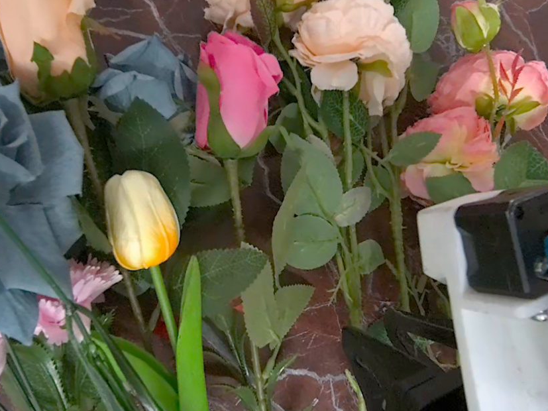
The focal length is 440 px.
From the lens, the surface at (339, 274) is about 0.279 m away.
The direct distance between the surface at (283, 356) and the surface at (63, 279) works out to 0.163 m.
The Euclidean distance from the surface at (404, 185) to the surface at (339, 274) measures 0.082 m.
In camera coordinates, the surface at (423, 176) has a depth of 0.297 m.
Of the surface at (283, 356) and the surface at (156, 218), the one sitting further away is the surface at (283, 356).
